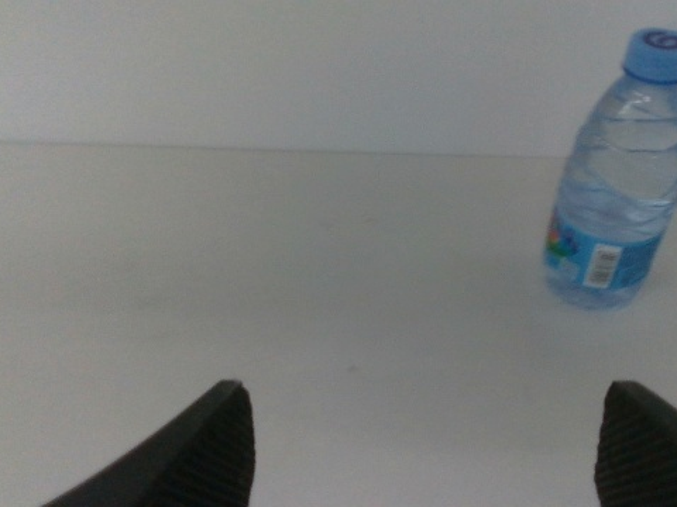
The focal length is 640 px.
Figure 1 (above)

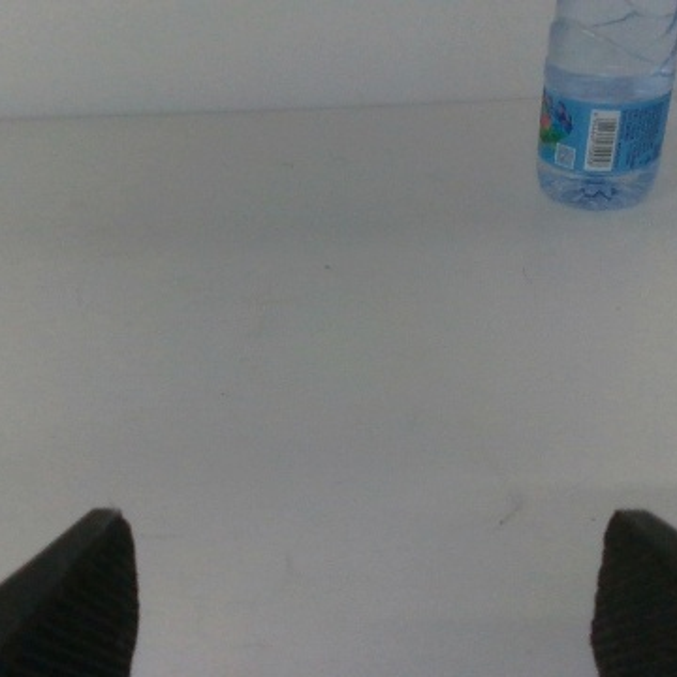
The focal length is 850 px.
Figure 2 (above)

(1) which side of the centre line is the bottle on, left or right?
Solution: Right
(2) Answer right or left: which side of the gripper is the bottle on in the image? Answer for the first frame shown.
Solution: Right
